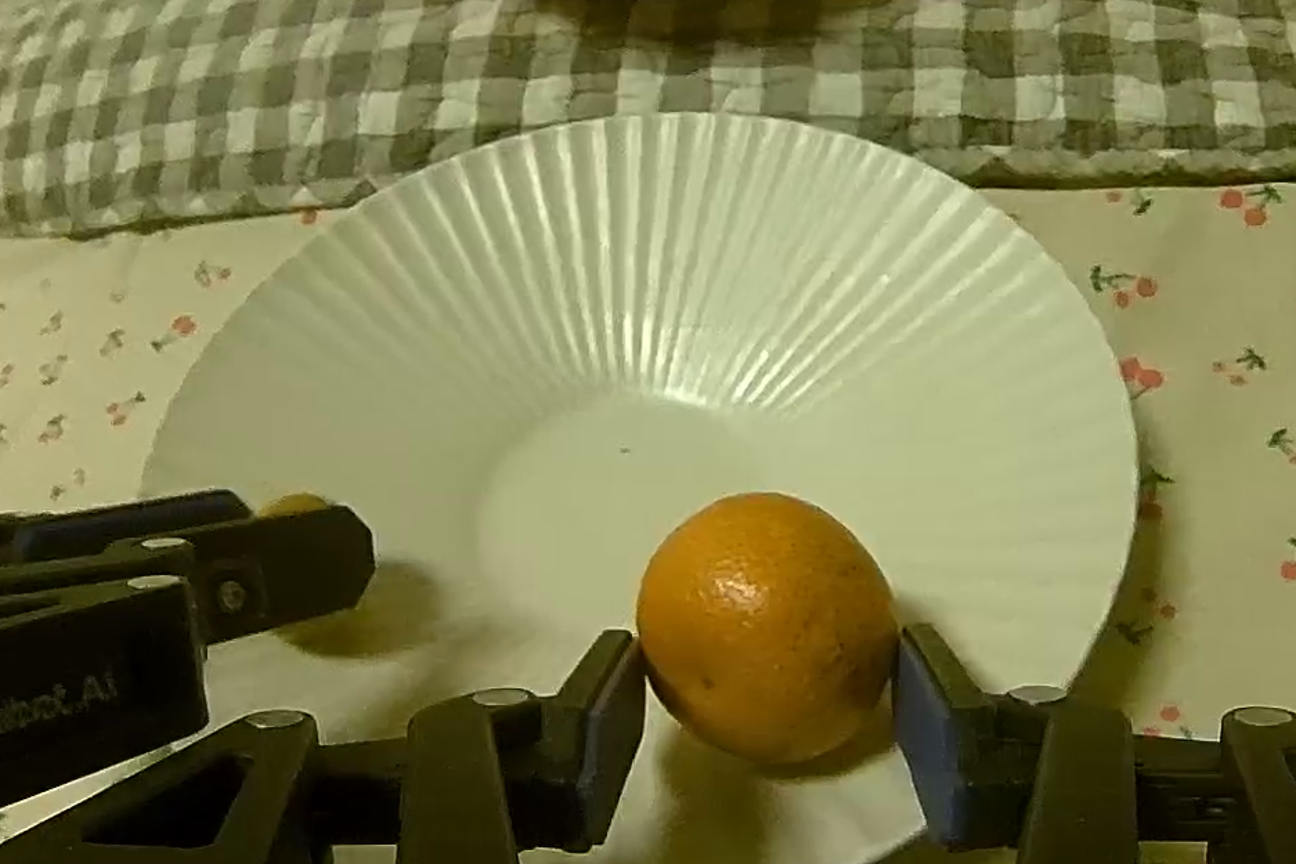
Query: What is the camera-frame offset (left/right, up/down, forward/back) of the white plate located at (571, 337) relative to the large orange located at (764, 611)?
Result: Left by 51 mm; up by 44 mm; forward by 132 mm
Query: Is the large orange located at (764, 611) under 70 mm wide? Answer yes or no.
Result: Yes
